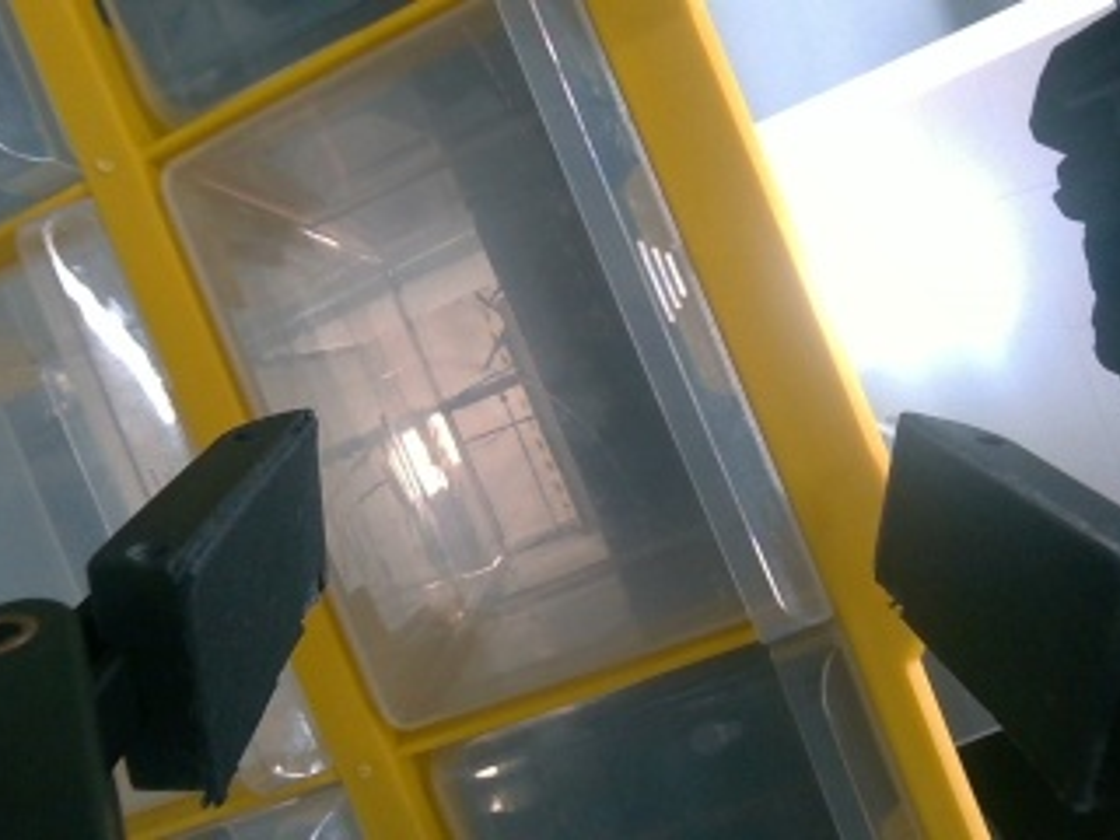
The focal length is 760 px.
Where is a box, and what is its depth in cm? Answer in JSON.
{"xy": [432, 239], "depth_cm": 13.7}
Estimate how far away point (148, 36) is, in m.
0.143
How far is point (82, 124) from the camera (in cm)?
13.9
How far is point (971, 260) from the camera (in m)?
1.491
